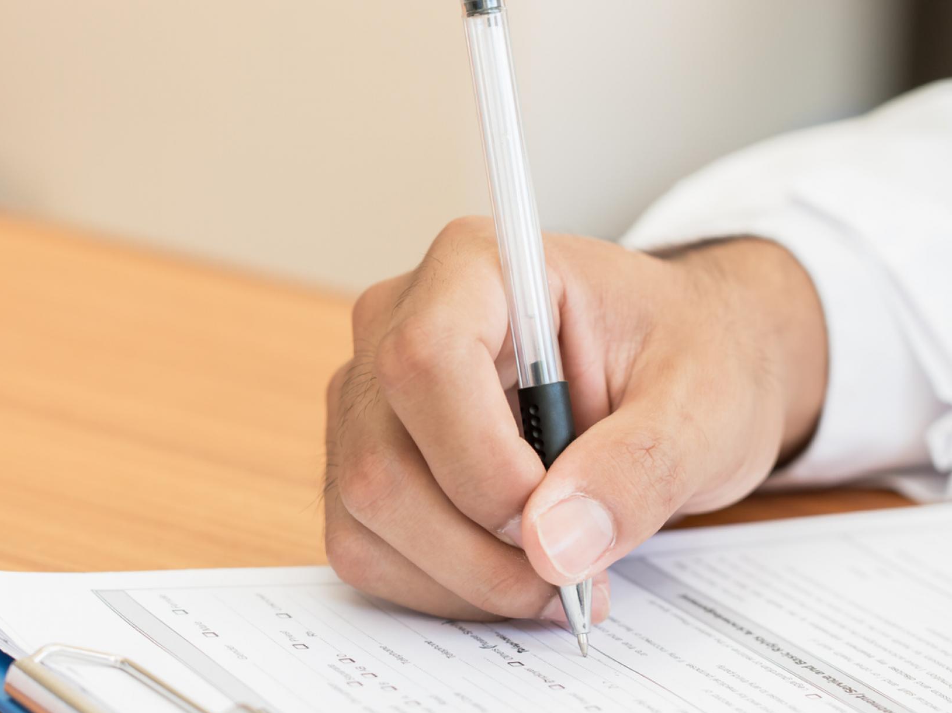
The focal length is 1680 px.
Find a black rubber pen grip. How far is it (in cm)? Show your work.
Pixel: (546, 418)
Endpoints: (543, 383), (549, 466)
Size in pixels = √((549 − 543)² + (466 − 383)²) = 83 px
Real size ≈ 1.6 cm
Distance from the camera = focal length × real size ÷ size in pixels = 1680 × 1.6 ÷ 83 = 32.4 cm
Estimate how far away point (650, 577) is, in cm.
36.2
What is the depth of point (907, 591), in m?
0.357
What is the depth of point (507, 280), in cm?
32.9
